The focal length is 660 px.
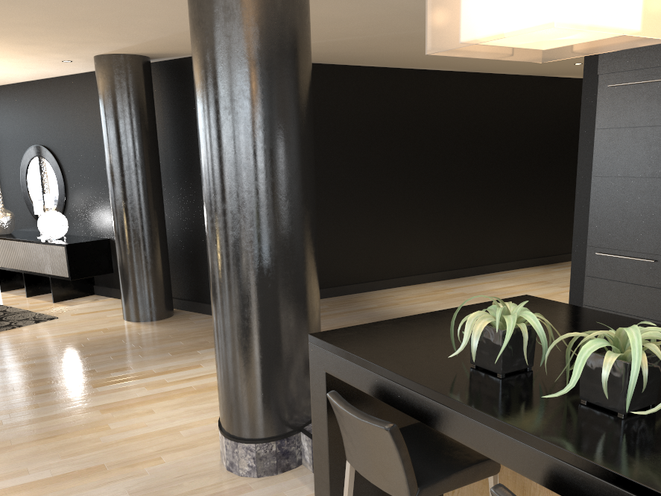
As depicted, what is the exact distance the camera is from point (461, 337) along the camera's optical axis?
7.86 feet

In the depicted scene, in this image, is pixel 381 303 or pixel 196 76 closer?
pixel 196 76

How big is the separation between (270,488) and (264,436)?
0.91ft

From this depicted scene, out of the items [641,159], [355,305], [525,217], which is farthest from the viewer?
[525,217]

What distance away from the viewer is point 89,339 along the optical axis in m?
6.55

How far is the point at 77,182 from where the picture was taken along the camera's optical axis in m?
8.66

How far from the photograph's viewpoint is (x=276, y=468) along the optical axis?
3570mm

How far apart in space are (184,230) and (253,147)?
4390mm

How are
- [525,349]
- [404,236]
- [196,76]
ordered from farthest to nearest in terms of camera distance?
[404,236] > [196,76] > [525,349]

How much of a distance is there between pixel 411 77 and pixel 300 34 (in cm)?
518

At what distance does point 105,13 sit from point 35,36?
125cm

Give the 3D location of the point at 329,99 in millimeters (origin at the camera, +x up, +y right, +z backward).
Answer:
(1708, -13, -7912)

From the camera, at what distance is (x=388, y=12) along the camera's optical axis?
5093mm

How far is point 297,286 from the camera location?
11.8 ft

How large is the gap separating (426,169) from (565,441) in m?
7.43

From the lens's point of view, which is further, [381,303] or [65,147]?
[65,147]

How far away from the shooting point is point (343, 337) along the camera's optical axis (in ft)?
8.02

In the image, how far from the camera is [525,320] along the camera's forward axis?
6.58 ft

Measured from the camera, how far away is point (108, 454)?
3.92 m

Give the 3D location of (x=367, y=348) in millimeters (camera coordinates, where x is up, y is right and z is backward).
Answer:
(-354, 128, -2291)

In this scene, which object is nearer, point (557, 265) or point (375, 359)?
point (375, 359)

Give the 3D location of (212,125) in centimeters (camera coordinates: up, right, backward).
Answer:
(59, -58, -335)

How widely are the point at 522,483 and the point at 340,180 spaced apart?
600 centimetres
